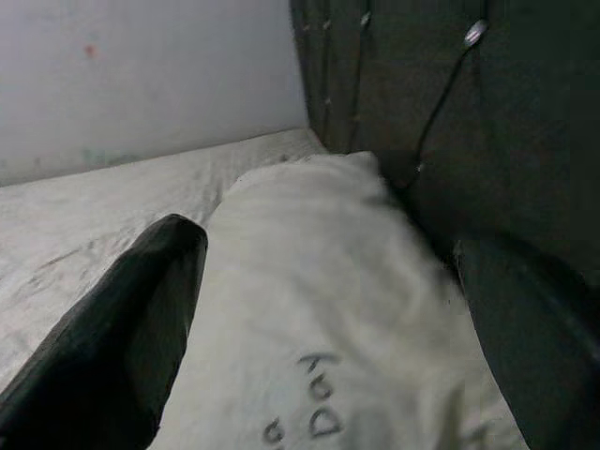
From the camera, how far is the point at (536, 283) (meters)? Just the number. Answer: 0.073
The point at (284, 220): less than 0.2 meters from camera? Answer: No.
